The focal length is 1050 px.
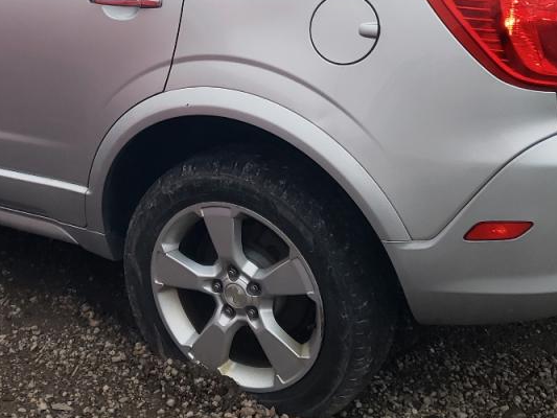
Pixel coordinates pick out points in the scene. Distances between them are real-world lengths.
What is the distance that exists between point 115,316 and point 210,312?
50 centimetres

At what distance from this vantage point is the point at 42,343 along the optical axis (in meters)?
3.13

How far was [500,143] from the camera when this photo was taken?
229 cm

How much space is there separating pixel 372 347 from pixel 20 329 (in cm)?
118

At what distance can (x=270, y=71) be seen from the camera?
244 cm

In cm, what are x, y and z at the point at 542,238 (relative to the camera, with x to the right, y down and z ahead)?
(57, 6, 236)

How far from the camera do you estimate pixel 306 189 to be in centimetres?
252

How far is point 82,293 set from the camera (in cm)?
344

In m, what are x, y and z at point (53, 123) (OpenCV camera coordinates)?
(-0.62, -0.23, 2.84)

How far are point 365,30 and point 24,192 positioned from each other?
3.99 ft

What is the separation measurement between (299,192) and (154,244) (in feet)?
1.58

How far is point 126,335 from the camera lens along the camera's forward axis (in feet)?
10.5

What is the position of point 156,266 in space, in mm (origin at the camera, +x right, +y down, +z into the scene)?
(-328, 155, 2809)

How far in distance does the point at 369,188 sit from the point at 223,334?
63 cm

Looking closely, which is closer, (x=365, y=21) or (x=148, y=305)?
(x=365, y=21)

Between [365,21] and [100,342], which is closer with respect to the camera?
[365,21]

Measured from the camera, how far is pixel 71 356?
3.06 m

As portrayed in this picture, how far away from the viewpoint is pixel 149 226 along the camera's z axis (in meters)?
2.76

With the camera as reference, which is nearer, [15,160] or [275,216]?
[275,216]

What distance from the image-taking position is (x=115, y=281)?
11.7ft

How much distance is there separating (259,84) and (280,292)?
526 mm
